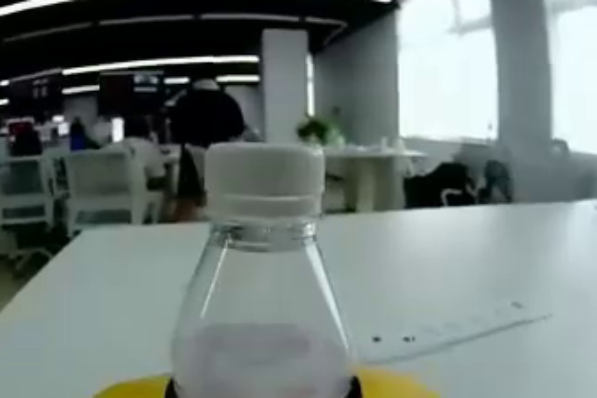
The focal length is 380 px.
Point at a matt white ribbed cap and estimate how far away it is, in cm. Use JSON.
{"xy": [254, 180], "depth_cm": 8.9}
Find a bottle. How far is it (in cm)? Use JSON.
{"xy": [262, 358], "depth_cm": 8.5}
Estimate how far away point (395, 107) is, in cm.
432.9
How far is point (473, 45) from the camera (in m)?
2.830
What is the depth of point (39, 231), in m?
2.560
